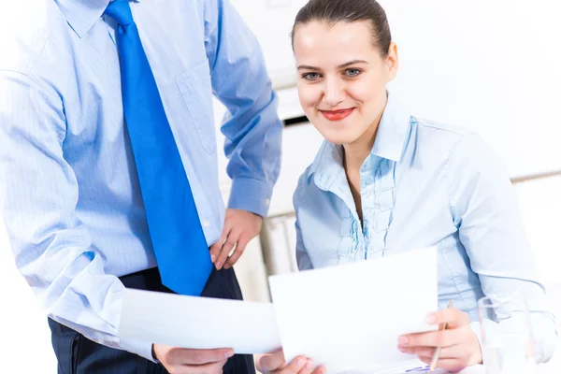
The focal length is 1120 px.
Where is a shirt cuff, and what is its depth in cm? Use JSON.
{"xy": [251, 195], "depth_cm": 203.4}
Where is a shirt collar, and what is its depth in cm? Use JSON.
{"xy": [381, 147], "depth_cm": 175.6}
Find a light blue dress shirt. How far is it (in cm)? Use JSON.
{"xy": [426, 214], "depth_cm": 173.4}
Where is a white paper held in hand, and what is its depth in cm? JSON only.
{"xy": [199, 323], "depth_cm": 142.7}
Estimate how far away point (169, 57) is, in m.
1.796
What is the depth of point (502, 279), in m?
1.678
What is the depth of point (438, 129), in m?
1.767
